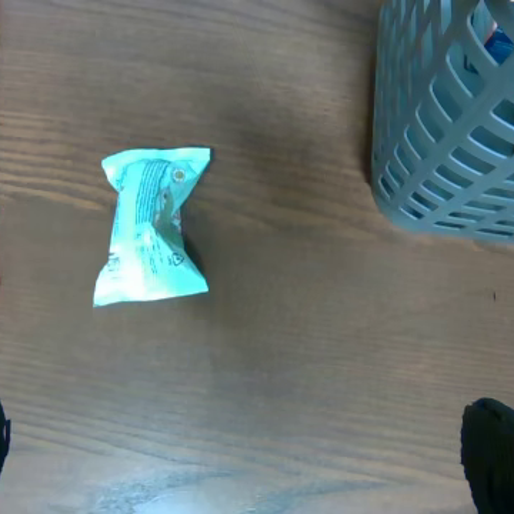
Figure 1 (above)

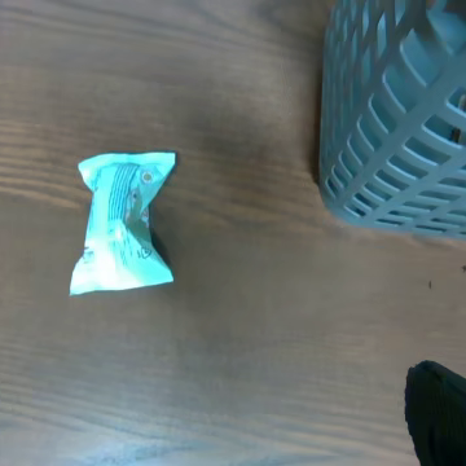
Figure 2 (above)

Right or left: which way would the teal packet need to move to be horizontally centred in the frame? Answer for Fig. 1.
Right
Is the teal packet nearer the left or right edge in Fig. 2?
Left
